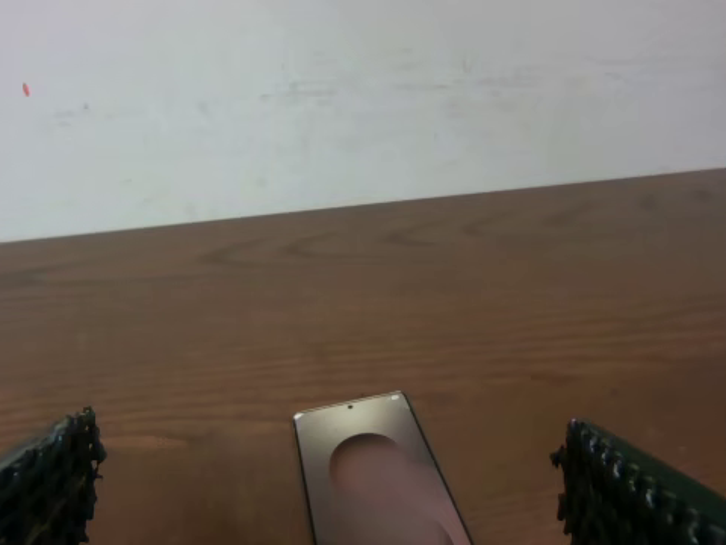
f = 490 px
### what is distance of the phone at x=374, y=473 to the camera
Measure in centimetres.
28.4cm

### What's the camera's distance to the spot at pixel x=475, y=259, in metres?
0.506m

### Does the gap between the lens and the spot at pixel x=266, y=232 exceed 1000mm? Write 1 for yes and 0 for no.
0

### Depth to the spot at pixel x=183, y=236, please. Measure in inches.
22.0in

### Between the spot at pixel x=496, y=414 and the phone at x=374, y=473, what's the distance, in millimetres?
95mm

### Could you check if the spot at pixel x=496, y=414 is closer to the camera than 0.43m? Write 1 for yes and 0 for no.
1

